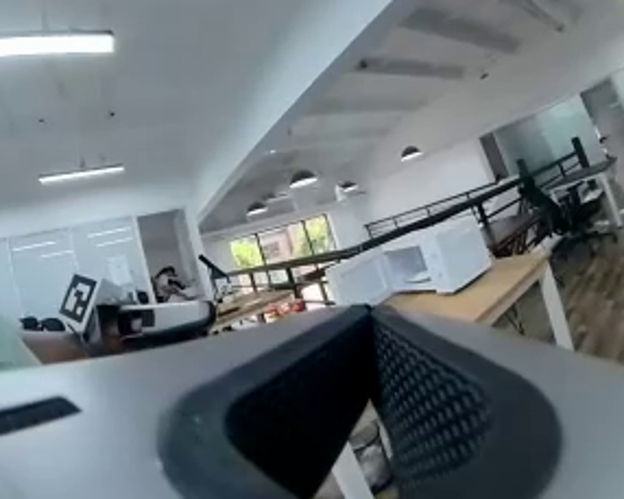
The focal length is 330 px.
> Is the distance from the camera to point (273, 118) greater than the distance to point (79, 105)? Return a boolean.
false
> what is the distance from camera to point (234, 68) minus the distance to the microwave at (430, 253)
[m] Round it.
1.9 metres
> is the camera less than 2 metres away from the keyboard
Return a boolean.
I can't answer that: there isn't a keyboard in the photo.
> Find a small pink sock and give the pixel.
I can't see the small pink sock here.
